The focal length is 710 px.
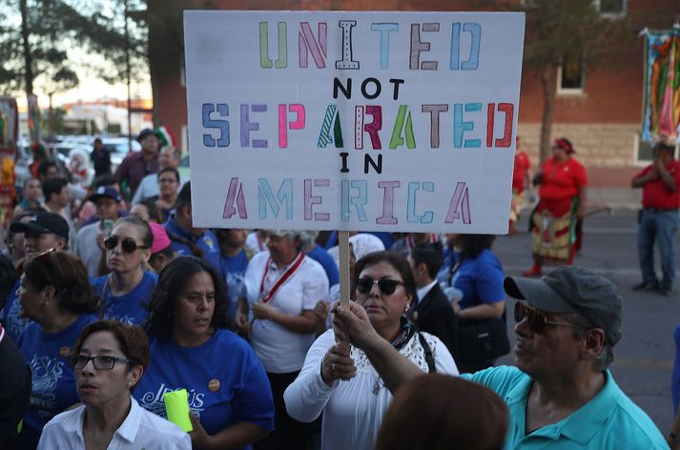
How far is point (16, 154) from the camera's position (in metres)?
9.15

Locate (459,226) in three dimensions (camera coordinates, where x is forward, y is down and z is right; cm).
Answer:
(248, 1, 42)

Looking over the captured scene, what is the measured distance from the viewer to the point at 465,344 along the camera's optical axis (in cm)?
443

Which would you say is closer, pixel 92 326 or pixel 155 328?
pixel 92 326

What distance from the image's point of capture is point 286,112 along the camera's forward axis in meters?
2.48

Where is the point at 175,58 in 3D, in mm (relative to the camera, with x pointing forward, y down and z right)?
(24219, -5690, -5641)

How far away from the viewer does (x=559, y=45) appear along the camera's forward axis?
19828 millimetres

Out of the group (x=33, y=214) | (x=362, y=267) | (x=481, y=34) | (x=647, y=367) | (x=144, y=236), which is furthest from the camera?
(x=647, y=367)

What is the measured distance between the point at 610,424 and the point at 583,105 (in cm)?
2299

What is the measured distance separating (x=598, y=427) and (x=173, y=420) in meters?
1.54

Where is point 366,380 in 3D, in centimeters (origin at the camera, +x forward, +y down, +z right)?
(277, 61, 10)

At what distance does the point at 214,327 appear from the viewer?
325 centimetres

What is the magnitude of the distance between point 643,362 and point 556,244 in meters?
3.41

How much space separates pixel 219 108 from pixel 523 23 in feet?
3.52

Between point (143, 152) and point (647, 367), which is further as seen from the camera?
point (143, 152)

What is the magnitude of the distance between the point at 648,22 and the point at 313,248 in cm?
1924

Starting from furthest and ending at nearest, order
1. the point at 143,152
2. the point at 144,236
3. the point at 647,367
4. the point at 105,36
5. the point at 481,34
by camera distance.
the point at 105,36 → the point at 143,152 → the point at 647,367 → the point at 144,236 → the point at 481,34

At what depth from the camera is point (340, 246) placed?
2404 mm

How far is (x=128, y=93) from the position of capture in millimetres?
20891

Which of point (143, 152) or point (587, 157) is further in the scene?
point (587, 157)

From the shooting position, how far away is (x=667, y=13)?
2081 centimetres

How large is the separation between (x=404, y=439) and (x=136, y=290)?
2709 mm

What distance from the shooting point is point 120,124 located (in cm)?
5659
